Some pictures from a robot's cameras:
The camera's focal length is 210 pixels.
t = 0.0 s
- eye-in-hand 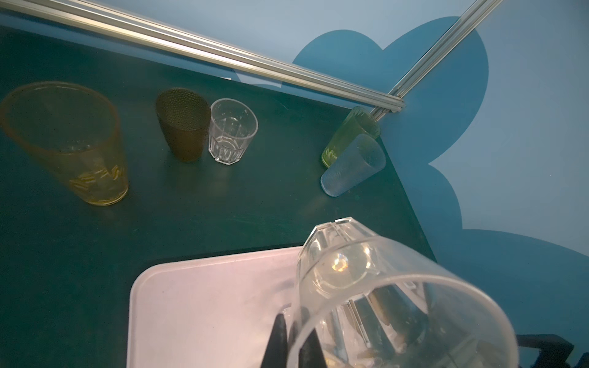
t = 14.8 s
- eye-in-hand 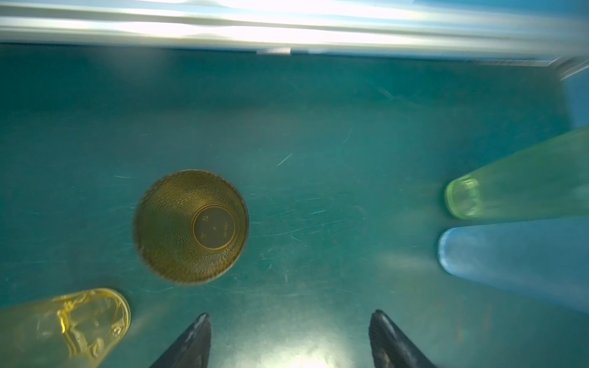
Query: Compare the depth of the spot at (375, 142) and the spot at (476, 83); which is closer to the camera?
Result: the spot at (375, 142)
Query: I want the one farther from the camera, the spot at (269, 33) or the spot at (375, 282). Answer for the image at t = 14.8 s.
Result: the spot at (375, 282)
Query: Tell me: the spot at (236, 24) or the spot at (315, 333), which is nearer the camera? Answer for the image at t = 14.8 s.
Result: the spot at (236, 24)
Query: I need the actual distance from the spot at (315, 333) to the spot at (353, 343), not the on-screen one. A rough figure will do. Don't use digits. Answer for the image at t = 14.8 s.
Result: fifty millimetres
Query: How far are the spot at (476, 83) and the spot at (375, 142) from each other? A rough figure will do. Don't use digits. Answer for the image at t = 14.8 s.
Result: two hundred twenty-one millimetres
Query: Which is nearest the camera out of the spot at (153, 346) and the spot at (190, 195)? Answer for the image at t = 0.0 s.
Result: the spot at (153, 346)
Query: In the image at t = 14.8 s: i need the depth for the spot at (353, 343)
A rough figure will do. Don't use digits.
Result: two hundred fifty-three millimetres
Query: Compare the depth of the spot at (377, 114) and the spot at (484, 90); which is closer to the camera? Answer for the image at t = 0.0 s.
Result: the spot at (484, 90)
